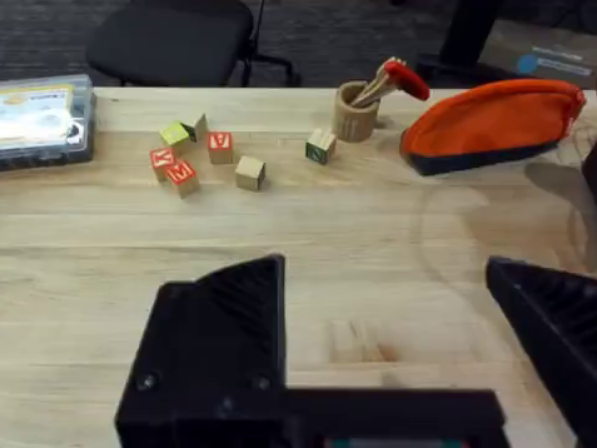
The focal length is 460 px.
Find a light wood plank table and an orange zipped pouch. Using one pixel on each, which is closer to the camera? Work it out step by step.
Light wood plank table: pixel (53, 285), depth: about 52.2 cm
Orange zipped pouch: pixel (494, 120), depth: about 57.4 cm
Comparison: 52.2 < 57.4
Closer: light wood plank table
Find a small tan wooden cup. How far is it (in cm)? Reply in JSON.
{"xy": [356, 113], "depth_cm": 58.5}
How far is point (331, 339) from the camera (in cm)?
49.2
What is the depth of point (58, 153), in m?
0.591
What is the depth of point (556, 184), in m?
0.598
